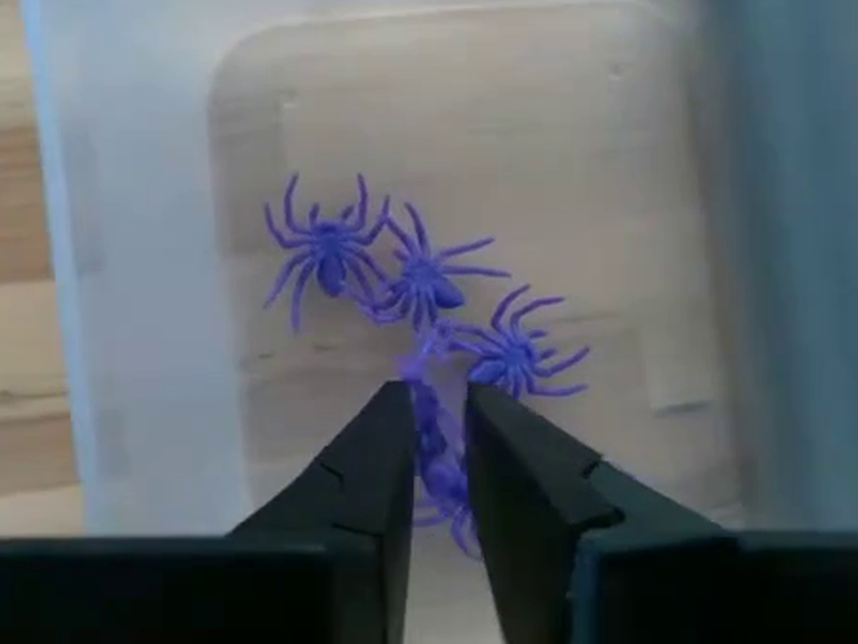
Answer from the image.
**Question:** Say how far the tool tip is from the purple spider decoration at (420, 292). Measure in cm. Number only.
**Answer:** 3.3

